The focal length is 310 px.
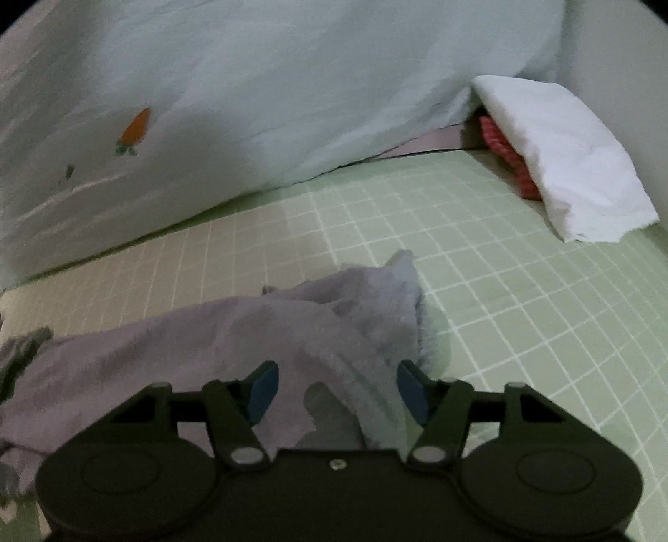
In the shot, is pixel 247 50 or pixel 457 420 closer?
pixel 457 420

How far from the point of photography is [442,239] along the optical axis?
0.33m

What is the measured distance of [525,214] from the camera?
0.35 m

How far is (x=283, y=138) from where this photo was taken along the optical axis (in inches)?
14.86

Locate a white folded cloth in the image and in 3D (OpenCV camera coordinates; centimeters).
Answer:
(560, 158), at (29.6, -18.4, 32.0)

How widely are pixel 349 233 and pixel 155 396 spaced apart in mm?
299

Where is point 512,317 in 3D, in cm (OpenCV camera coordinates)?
(15.1, 2.2, 24.8)

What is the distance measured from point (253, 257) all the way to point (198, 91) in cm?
21.3

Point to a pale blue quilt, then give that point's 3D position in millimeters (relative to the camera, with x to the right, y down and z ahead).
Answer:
(251, 104), at (-111, -229, 317)

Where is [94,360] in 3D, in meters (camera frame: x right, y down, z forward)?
(-0.240, 0.065, 0.226)

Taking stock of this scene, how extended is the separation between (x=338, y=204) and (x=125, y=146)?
11.64 inches

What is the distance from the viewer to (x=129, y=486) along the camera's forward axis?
0.04m

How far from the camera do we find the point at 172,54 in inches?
8.91

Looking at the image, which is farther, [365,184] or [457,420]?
[365,184]

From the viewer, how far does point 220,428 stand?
6.5 cm

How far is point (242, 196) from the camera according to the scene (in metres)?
0.45

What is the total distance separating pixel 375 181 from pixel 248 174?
0.18 m

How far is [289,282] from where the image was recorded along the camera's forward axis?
30.7 cm

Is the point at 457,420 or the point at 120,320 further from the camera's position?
the point at 120,320
